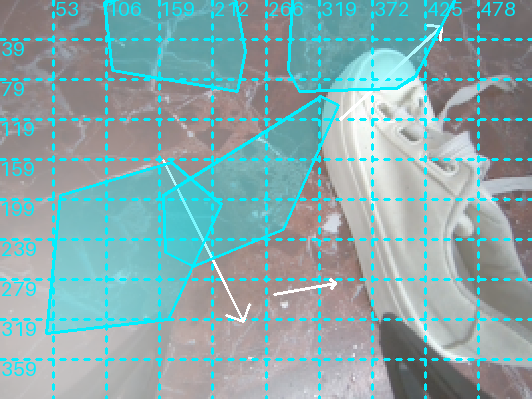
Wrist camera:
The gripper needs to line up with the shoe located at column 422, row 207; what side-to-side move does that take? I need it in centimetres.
10.4 cm to the right.
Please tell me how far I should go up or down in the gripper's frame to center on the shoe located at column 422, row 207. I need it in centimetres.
1.3 cm up.
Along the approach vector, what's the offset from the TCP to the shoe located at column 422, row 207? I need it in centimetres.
7.3 cm.
